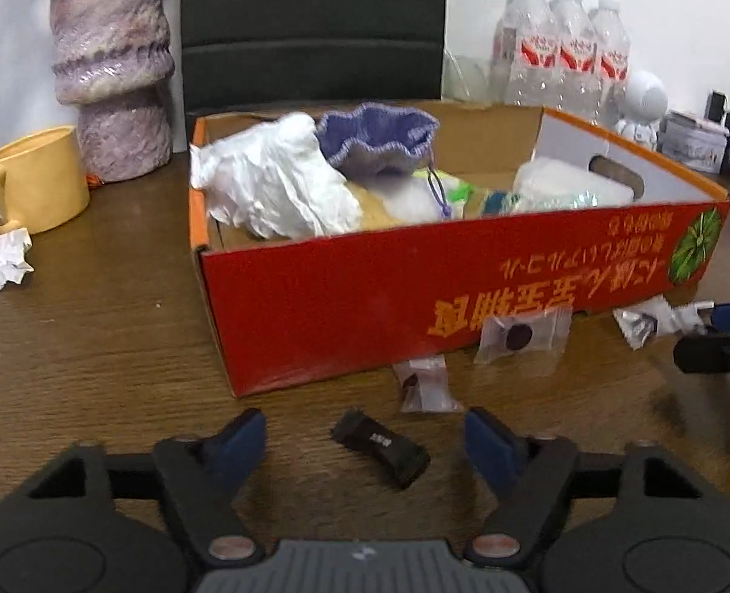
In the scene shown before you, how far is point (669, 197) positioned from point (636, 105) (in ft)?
1.122

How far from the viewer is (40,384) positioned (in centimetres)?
18.3

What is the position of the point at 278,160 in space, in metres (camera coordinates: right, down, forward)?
(-0.031, -0.050, 0.158)

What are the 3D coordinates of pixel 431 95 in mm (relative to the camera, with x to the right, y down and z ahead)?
(67, -203, 421)

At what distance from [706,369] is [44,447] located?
293mm

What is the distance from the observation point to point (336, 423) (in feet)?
0.572

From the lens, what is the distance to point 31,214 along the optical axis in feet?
1.015

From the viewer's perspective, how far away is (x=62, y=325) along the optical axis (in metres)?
0.221

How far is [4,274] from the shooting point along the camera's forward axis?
0.243m

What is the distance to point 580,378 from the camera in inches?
7.65

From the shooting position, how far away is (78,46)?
313 millimetres

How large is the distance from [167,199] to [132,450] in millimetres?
270

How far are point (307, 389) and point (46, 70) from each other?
0.544 meters

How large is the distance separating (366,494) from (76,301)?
21.4cm

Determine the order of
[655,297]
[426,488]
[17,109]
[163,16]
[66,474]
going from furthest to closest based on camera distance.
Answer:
[17,109] → [163,16] → [655,297] → [426,488] → [66,474]

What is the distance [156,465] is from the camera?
8.4 cm

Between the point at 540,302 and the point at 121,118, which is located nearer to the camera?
the point at 540,302

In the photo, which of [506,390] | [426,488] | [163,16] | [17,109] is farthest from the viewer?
[17,109]

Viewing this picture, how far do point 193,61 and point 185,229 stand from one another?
179 millimetres

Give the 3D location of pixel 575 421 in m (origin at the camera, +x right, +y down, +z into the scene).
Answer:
(0.090, 0.053, 0.173)

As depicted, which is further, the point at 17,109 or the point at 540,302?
the point at 17,109

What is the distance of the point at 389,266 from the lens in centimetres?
16.5

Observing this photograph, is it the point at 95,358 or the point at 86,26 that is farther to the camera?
the point at 86,26
